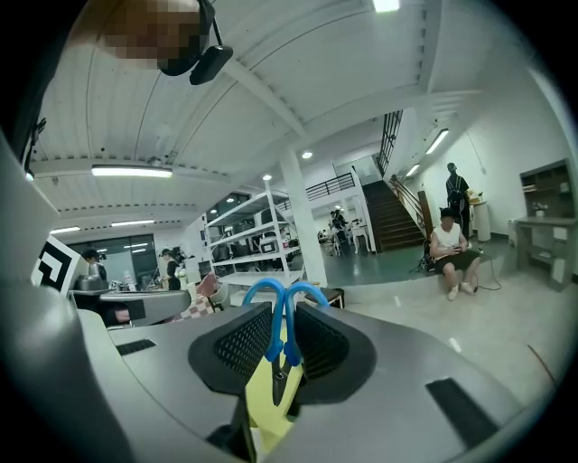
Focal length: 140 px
The range from the camera to the surface at (270, 241) is 2.0 metres.
The range from the camera to the surface at (270, 220) is 1.9 metres.
The range from the camera to the surface at (333, 160) is 6.3 metres.
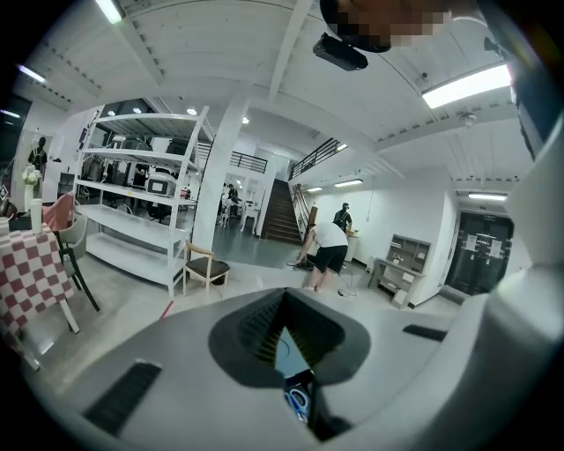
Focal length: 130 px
The range from the camera to the surface at (244, 151) is 6.0 metres.
The range from the camera to the surface at (166, 230) is 1.3 metres.
The range from the camera to the surface at (269, 230) is 3.8 metres.
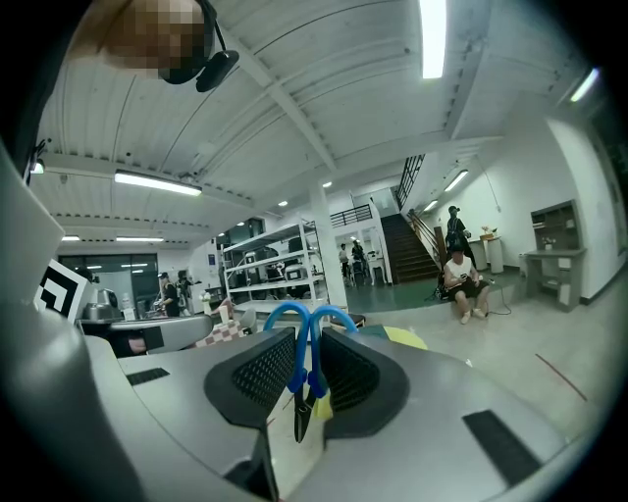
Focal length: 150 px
The range from the camera to the surface at (352, 300) is 2.9 metres.
The range from the camera to the surface at (272, 286) is 2.2 metres.
The range from the camera to the surface at (246, 134) is 1.4 metres.
